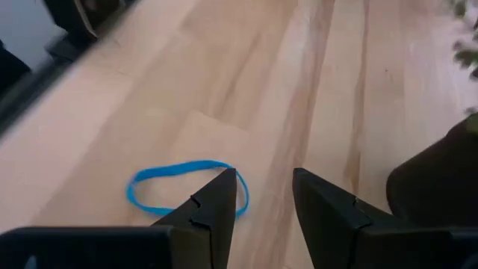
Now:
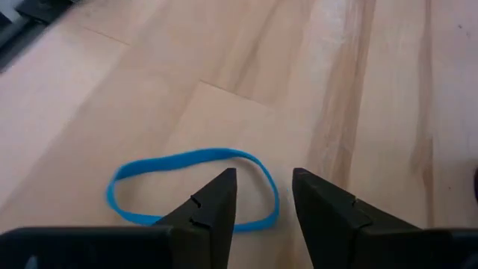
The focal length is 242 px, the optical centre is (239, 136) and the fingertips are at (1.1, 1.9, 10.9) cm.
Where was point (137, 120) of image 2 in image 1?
[145, 138]
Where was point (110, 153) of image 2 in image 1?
[126, 163]
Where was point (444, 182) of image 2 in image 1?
[366, 185]
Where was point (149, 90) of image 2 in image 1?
[153, 116]
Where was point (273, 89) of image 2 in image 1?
[247, 116]
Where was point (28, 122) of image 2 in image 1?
[62, 140]
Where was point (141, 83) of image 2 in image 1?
[147, 110]
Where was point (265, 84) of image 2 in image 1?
[241, 113]
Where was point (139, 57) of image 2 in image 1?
[145, 90]
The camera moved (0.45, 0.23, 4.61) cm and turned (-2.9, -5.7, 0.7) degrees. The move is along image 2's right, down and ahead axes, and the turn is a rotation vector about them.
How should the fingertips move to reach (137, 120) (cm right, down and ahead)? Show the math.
In image 1: (145, 138)
Lens distortion: small
Without the rotation = (145, 138) rotated by (2.9, 5.7, -0.7) degrees = (172, 127)
Disparity in x = 172 - 137 = 35 px
Pixels from centre = 172 - 239 = -67 px
Depth = (focal length * move right - pixels from centre * move ahead) / disparity = (242 * 0.45 - (-67) * 4.61) / 35 = (108.9 - (-308.87)) / 35 = 417.77 / 35 = 11.9 cm
Right of the camera = (x - centre x) * depth / focal length = (137 - 239) * 11.9 / 242 = -5.0 cm
Down from the camera = (y - centre y) * depth / focal length = (120 - 136) * 11.9 / 242 = -0.8 cm
Offset = (right, down, depth) - fingertips = (-5.0, -0.8, 11.9) - (1.1, 1.9, 10.9) = (-6.1, -2.7, 1.0) cm
Between the fingers? no
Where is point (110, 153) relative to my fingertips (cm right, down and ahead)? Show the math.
In image 1: (126, 163)
Lens distortion: small
Without the rotation = (126, 163) rotated by (2.9, 5.7, -0.7) degrees = (155, 151)
Disparity in x = 155 - 110 = 45 px
Pixels from centre = 155 - 239 = -84 px
Depth = (focal length * move right - pixels from centre * move ahead) / disparity = (242 * 0.45 - (-84) * 4.61) / 45 = (108.9 - (-387.24)) / 45 = 496.14 / 45 = 11.0 cm
Right of the camera = (x - centre x) * depth / focal length = (110 - 239) * 11.0 / 242 = -5.9 cm
Down from the camera = (y - centre y) * depth / focal length = (153 - 136) * 11.0 / 242 = 0.8 cm
Offset = (right, down, depth) - fingertips = (-5.9, 0.8, 11.0) - (1.1, 1.9, 10.9) = (-7.0, -1.1, 0.1) cm
Between the fingers? no
